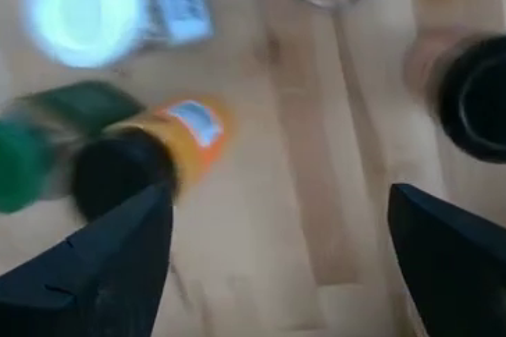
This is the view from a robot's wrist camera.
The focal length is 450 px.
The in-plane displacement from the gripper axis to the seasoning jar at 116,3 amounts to 59 mm left and 38 mm up.
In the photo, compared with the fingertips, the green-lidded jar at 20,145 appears higher.
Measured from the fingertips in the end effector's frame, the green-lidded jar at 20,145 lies 107 mm left, 22 mm down and 84 mm forward.
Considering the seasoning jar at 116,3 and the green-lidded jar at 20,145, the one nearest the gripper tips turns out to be the seasoning jar.
